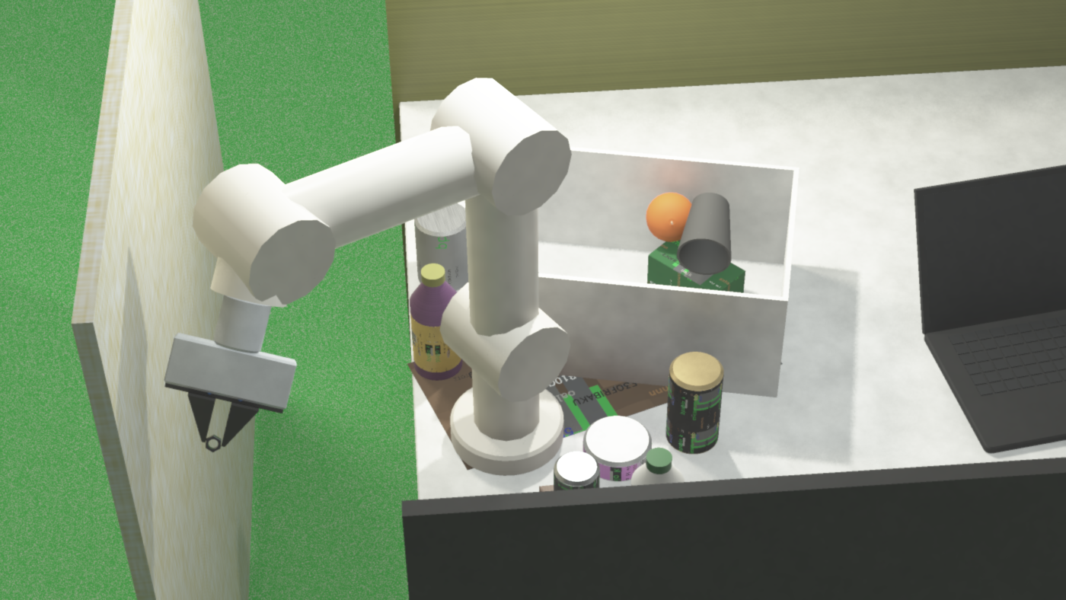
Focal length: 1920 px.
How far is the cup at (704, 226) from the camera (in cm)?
251.3
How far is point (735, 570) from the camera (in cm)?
195.1
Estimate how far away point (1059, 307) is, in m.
2.562
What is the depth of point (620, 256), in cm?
266.1
